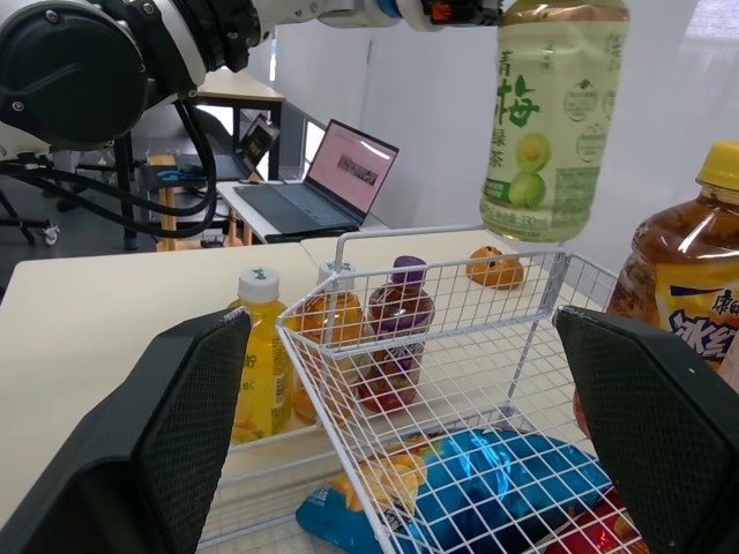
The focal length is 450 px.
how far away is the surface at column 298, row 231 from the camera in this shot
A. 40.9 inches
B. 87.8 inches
A

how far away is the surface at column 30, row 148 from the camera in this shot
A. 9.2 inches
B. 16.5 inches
A

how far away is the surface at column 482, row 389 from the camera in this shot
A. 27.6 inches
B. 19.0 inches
B

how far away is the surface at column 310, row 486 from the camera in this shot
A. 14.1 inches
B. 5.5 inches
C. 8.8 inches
A

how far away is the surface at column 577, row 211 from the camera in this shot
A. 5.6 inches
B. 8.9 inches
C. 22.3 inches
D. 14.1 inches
B

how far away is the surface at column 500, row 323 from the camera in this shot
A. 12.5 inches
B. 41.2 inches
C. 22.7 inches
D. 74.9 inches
A

